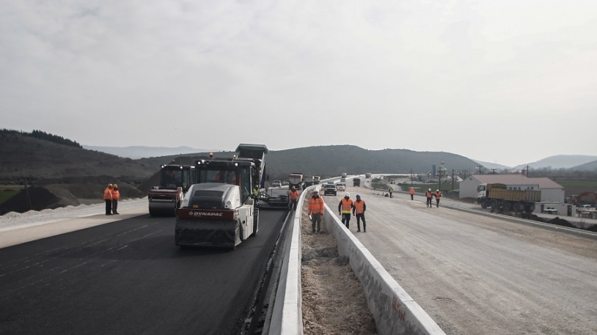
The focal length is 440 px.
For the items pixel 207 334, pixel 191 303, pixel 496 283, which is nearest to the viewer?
pixel 207 334

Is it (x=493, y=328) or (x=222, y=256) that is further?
(x=222, y=256)

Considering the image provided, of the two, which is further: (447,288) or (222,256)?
(222,256)

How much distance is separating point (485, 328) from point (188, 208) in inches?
329

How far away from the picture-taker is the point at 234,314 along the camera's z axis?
649 centimetres

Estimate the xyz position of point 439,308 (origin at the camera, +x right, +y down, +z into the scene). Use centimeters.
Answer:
(213, 214, 651)

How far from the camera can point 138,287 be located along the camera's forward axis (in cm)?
788

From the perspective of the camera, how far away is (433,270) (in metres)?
9.53

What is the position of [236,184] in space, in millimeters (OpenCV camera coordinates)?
(-2007, 569, 14319)

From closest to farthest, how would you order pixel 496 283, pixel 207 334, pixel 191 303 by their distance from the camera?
1. pixel 207 334
2. pixel 191 303
3. pixel 496 283

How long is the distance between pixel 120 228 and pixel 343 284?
11.5 m

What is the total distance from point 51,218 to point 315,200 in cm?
1290

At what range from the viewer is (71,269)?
9.34m

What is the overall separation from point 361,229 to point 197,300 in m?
11.6

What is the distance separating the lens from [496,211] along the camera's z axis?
43.4 metres

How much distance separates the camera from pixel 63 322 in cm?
594

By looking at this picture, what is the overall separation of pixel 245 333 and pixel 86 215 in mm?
19810

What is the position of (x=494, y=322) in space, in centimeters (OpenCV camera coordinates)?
(266, 210, 582)

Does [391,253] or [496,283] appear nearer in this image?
[496,283]

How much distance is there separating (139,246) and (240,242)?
2809 millimetres

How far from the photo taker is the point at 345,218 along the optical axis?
54.1ft

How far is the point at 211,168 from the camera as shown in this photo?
573 inches

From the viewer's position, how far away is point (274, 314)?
567cm
